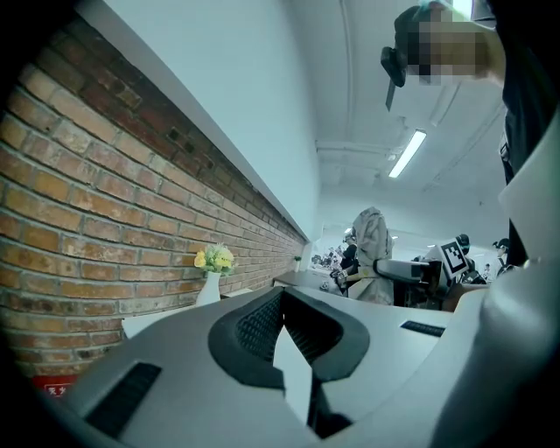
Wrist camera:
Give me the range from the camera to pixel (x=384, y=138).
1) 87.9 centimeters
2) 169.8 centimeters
2) 169.8 centimeters
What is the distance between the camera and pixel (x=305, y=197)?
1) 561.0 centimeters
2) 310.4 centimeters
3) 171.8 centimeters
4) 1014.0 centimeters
3) 171.8 centimeters
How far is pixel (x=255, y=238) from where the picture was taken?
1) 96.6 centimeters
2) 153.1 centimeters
1) 96.6 centimeters
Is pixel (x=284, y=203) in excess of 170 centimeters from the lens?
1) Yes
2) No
2) No
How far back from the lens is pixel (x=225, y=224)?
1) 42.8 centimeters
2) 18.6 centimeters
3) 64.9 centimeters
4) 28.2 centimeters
3) 64.9 centimeters
